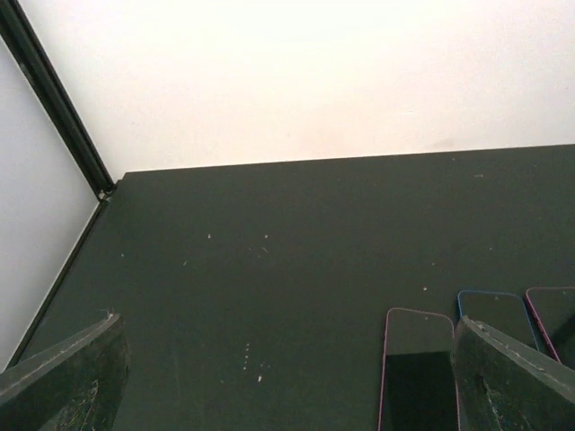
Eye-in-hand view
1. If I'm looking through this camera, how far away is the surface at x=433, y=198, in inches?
Close to 21.7 inches.
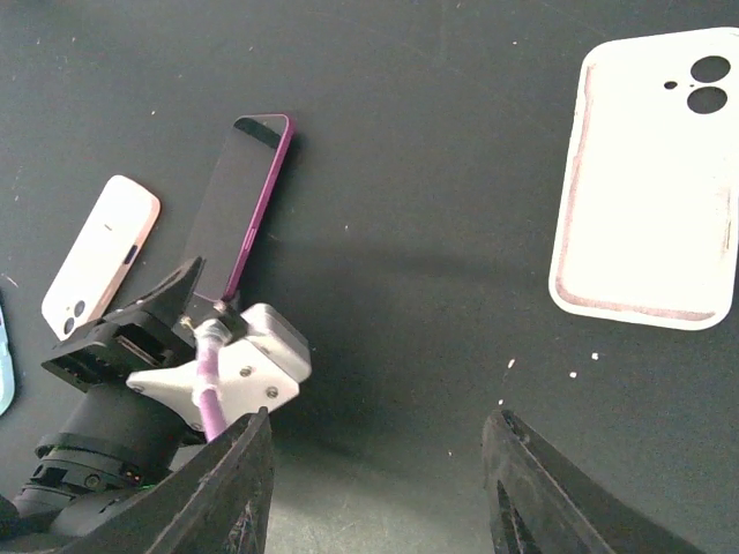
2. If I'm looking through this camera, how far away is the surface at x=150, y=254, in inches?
Close to 15.2 inches.
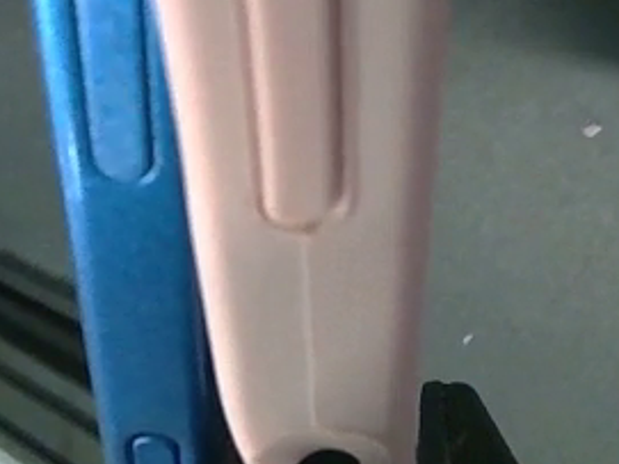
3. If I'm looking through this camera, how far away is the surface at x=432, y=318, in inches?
Close to 8.2 inches.
